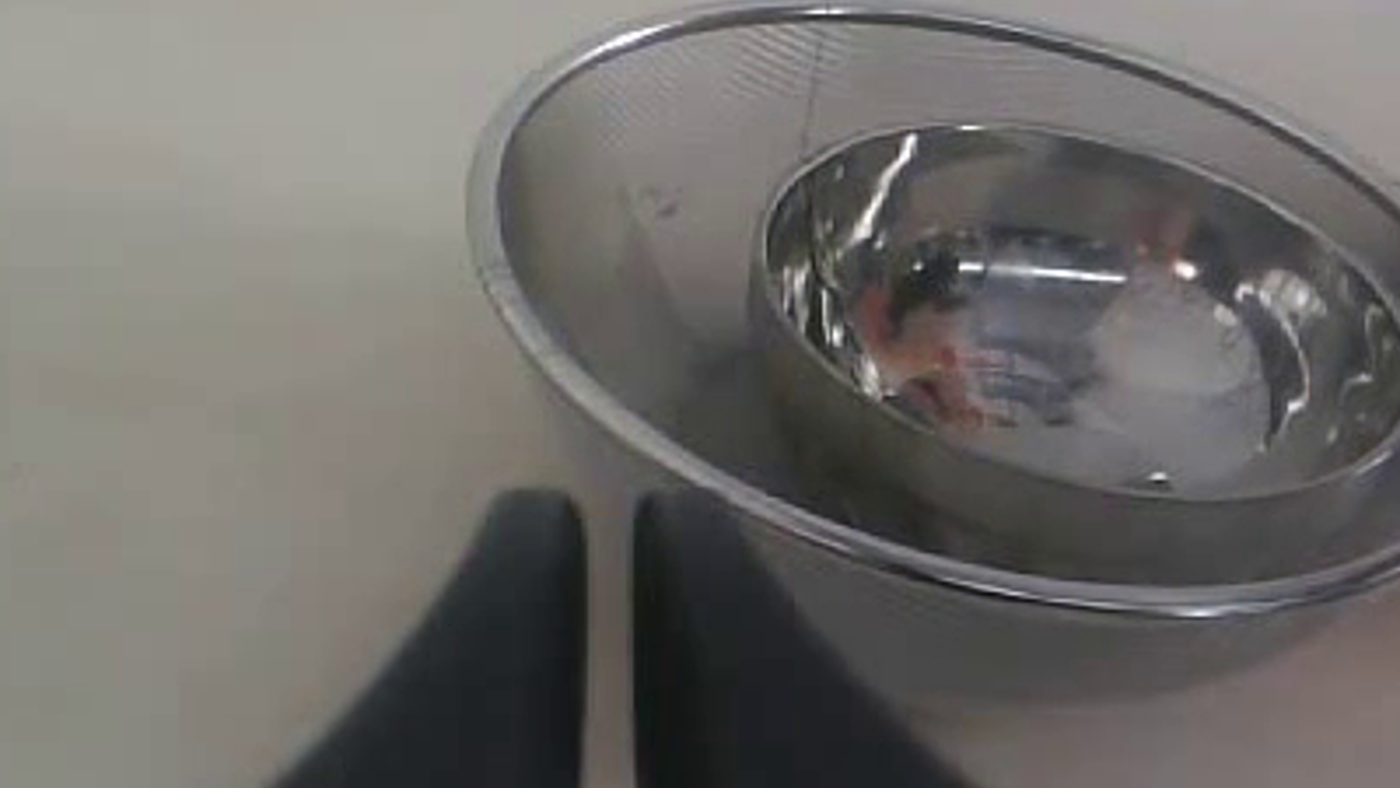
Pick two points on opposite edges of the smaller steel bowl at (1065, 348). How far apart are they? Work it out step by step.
Real size ~ 10.6 cm
Edge pixels: (755, 272), (1398, 440)
Apparent size = sqrt((1398 - 755)**2 + (440 - 272)**2) = 665 px
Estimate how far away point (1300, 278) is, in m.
0.31
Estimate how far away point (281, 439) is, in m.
0.40
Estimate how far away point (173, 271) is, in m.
0.45
